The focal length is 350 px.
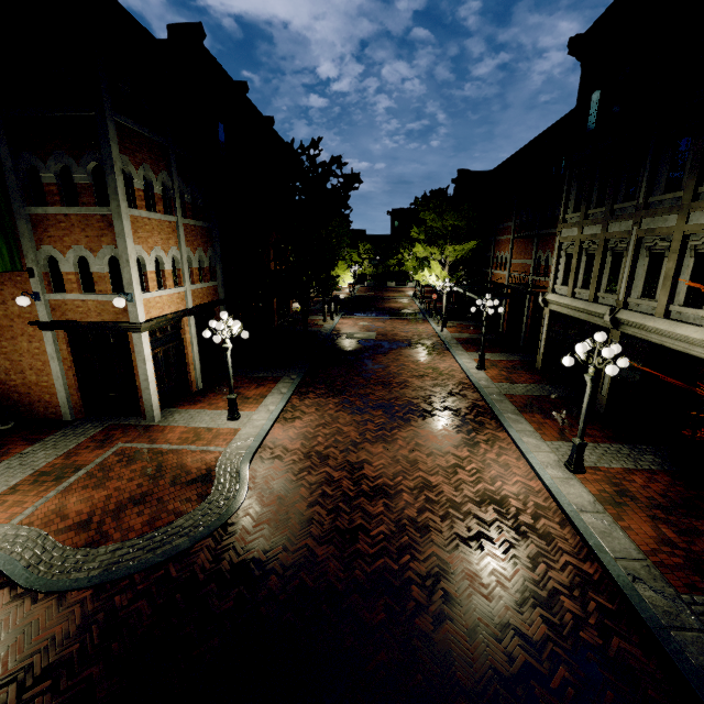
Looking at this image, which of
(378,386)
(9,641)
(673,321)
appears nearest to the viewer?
(9,641)

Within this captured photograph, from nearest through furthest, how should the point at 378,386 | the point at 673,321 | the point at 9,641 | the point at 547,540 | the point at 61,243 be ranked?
the point at 9,641
the point at 547,540
the point at 673,321
the point at 61,243
the point at 378,386

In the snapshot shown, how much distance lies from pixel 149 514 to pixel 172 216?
32.4 ft

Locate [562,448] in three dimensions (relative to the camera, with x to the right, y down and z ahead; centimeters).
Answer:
(616, 281, 1029)

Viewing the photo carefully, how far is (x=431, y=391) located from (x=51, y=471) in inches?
500

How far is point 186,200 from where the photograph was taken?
13656 millimetres

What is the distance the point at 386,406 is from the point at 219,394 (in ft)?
22.1

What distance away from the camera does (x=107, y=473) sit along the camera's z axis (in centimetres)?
909

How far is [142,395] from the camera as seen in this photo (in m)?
11.7

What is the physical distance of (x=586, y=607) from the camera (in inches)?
228

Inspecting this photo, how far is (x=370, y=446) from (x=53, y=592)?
742cm

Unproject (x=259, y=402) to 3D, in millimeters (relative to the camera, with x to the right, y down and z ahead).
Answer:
(-3563, 1918, 13492)

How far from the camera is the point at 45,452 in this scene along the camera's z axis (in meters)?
10.0

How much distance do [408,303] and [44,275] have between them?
1377 inches

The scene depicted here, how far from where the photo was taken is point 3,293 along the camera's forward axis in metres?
11.0

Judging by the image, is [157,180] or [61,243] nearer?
[61,243]

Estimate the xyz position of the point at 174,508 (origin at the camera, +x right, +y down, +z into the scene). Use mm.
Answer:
(-4037, 3562, 8000)

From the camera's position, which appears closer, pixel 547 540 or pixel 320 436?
pixel 547 540

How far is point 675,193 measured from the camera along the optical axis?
9.69 meters

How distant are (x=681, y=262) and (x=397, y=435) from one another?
9.17m

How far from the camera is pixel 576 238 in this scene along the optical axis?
14.3 metres

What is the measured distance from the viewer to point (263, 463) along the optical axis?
975 cm

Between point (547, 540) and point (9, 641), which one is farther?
point (547, 540)
